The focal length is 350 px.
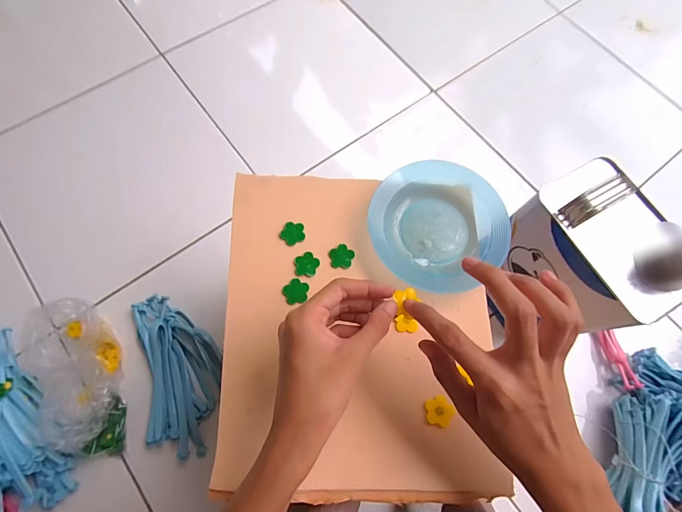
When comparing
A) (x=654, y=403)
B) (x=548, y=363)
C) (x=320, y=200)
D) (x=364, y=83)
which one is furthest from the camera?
(x=364, y=83)

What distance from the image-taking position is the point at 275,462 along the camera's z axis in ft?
0.68

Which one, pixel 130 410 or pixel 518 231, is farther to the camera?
pixel 130 410

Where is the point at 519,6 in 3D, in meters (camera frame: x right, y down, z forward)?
(0.395, -0.552, 0.767)

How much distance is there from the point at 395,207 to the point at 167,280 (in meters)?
0.41

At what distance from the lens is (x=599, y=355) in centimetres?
55.1

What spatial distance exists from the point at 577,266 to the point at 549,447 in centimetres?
21.9

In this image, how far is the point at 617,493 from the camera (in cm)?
44.9

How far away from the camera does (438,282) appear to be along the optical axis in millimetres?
321

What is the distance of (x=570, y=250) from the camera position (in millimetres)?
363

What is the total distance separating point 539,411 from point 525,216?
0.26 metres

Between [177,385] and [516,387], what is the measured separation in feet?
1.52

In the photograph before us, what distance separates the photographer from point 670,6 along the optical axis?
2.626 ft

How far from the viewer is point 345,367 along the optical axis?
0.23 meters

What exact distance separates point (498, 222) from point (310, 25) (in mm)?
660

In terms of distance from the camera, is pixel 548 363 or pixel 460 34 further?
pixel 460 34

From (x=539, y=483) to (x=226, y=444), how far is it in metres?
0.23

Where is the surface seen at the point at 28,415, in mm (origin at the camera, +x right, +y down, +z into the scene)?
(-416, 213, 461)

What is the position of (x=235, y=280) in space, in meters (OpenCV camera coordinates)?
(-0.099, 0.023, 0.323)

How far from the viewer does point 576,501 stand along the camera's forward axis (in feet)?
0.69

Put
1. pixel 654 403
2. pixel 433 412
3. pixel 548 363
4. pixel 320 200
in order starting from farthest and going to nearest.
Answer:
pixel 654 403, pixel 320 200, pixel 433 412, pixel 548 363

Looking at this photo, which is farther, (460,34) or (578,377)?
(460,34)

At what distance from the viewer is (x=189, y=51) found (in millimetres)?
711
